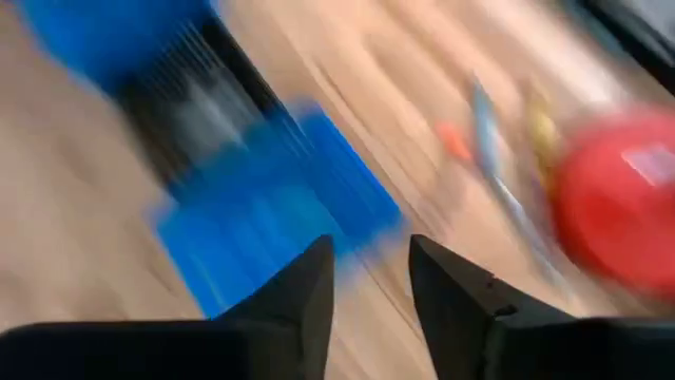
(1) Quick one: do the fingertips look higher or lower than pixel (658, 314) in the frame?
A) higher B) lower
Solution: A) higher
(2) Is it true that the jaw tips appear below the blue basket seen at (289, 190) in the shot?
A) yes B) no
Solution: A) yes
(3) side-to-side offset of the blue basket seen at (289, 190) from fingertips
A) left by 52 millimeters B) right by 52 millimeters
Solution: A) left by 52 millimeters
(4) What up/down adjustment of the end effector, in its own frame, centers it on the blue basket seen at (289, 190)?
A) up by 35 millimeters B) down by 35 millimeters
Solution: B) down by 35 millimeters
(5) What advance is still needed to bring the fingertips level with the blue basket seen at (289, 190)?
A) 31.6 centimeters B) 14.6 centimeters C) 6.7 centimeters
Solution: B) 14.6 centimeters
